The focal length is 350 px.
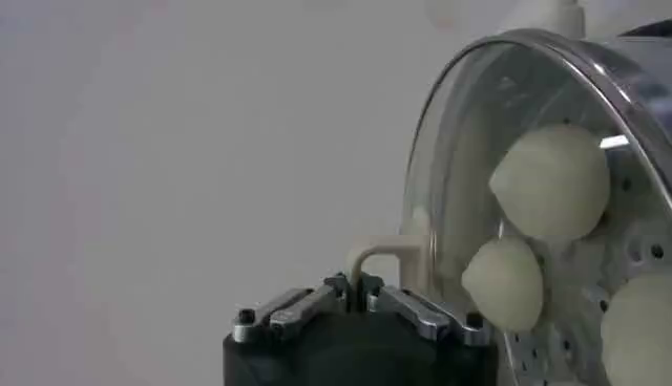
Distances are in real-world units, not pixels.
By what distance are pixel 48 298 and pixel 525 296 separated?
67.2 cm

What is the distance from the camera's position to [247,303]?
54.9 centimetres

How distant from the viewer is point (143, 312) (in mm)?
552

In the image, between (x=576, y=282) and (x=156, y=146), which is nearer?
(x=576, y=282)

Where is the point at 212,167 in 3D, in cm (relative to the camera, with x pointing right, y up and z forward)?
(-18.9, 4.1, 53.9)

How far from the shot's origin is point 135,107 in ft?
1.750

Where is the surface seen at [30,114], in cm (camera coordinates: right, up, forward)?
(-46.7, 12.1, 53.0)

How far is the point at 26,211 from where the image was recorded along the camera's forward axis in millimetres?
539

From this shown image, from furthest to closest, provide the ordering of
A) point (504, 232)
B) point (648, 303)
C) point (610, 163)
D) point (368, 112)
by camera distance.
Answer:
1. point (368, 112)
2. point (504, 232)
3. point (610, 163)
4. point (648, 303)

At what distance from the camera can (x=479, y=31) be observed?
1.719ft

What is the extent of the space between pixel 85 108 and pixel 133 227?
0.197 meters

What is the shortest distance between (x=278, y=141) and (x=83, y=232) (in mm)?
341

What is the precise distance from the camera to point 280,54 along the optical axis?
1.738 feet

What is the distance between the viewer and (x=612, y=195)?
0.190m

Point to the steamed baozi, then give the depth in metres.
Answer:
(551,180), 0.195 metres

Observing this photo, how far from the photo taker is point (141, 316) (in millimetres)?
552

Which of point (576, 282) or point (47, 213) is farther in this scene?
point (47, 213)

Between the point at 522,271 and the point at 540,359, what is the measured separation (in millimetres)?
67
